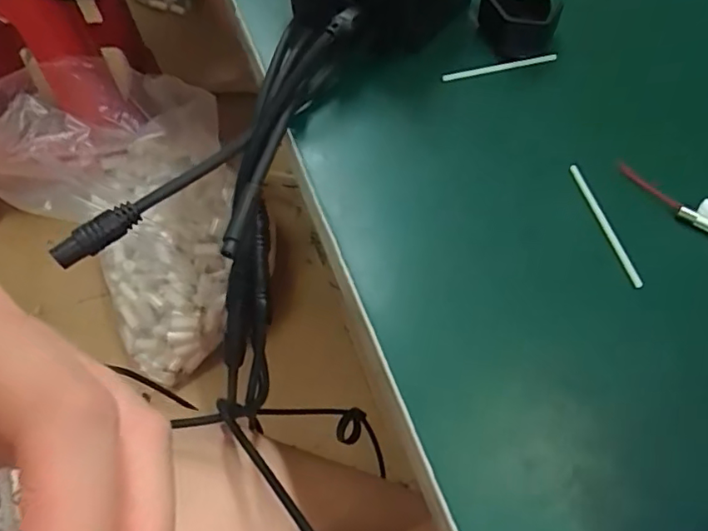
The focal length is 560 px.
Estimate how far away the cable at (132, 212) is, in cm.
22.7
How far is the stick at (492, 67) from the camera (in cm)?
26.3
